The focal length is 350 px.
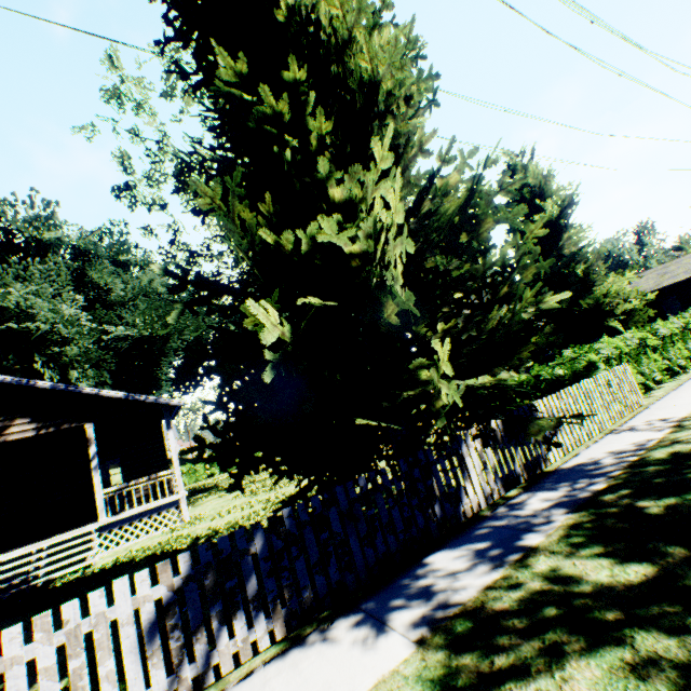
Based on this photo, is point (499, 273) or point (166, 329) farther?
point (166, 329)

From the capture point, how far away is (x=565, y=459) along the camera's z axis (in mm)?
6898

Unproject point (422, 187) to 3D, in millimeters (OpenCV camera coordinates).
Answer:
(1329, -2724, 5949)

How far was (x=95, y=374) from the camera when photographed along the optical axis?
27.1 meters

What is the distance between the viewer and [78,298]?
1282 inches

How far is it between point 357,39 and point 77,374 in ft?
93.2

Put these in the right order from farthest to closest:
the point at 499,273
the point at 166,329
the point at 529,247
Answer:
the point at 166,329 → the point at 499,273 → the point at 529,247

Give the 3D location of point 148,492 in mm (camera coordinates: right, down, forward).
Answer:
(-9606, 7185, 16844)

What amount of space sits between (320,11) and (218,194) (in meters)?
4.76

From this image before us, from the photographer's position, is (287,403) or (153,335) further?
(153,335)

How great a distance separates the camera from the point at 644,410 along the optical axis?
8938 mm

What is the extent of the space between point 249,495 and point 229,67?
579 inches

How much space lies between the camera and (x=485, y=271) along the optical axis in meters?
5.65

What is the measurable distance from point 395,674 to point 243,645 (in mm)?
1763

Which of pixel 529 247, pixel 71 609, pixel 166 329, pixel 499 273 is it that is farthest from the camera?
pixel 166 329

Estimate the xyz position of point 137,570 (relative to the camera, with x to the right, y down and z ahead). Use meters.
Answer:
(-5.11, 5.54, 8.50)

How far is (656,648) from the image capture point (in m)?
2.35

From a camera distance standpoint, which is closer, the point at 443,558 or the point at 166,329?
the point at 443,558

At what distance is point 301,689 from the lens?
2.94m

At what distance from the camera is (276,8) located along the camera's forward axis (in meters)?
6.69

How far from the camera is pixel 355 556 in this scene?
4.49 metres

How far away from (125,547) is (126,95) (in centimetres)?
1906

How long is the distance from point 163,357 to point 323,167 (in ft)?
113
